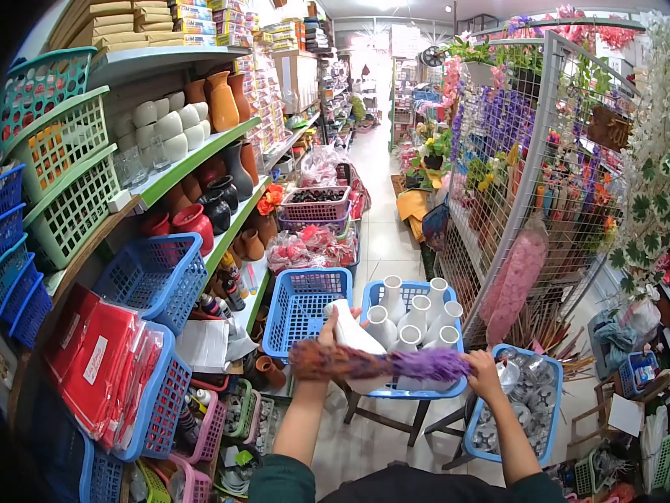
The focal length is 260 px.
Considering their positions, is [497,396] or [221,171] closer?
[497,396]

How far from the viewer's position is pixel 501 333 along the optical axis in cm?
94.3

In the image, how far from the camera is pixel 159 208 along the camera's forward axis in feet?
2.457

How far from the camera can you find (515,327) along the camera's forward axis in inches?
40.52

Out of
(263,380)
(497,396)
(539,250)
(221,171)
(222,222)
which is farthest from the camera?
(263,380)

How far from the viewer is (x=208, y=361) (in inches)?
28.42

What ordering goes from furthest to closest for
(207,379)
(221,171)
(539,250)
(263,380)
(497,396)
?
(263,380) > (221,171) > (207,379) > (539,250) > (497,396)

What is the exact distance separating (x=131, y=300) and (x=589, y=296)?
3073 millimetres

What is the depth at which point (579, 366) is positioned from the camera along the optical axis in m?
0.676

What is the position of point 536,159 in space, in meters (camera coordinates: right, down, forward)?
(0.628, -0.293, 0.588)

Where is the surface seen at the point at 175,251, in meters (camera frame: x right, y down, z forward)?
(-0.532, 0.003, 0.733)

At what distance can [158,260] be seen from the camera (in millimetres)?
745

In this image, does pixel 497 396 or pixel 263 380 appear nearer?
pixel 497 396

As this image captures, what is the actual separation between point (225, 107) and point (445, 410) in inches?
78.44

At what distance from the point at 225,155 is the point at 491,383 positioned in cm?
125.9

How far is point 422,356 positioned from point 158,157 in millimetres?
887

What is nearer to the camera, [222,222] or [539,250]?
[539,250]

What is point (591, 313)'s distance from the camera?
1.375 metres

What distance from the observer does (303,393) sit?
0.437m

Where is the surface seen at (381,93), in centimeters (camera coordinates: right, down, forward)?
(110.5, -407.2, 563.0)

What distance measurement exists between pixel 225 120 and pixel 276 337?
0.911m

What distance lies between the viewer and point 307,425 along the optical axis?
15.39 inches

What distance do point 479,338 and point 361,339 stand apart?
46.83 inches
